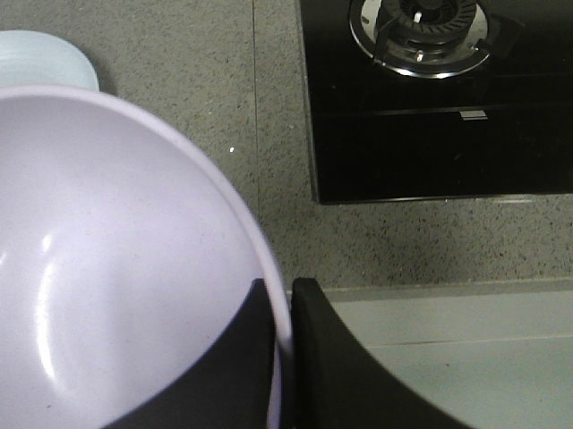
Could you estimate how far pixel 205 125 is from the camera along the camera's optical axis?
480 mm

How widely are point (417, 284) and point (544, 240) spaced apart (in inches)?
5.19

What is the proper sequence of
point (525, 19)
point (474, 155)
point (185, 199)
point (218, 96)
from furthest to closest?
point (525, 19)
point (218, 96)
point (474, 155)
point (185, 199)

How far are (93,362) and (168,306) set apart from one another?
0.03 m

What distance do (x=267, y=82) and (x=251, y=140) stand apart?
8.5 cm

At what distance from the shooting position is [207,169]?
0.408 ft

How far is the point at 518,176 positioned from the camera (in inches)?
17.68

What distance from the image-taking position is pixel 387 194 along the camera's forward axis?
0.44m

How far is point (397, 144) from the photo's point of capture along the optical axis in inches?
18.38

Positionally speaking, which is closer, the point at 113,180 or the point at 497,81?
the point at 113,180

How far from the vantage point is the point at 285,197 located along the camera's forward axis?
17.29 inches

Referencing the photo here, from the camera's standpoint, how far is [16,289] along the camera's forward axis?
0.16 m

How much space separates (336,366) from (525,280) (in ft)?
1.29

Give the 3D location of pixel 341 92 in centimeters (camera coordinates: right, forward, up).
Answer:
(6.1, 49.9, 12.3)

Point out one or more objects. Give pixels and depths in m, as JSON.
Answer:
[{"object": "black gas hob", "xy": [429, 89], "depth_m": 0.502}, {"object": "lavender bowl", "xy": [116, 268], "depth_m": 0.155}, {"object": "burner", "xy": [421, 31], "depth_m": 0.502}]

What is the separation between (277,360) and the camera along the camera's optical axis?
0.10 metres

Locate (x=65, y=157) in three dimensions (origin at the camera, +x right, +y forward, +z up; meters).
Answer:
(-0.071, 0.142, 0.014)

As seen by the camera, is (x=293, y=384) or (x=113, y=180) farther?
(x=113, y=180)
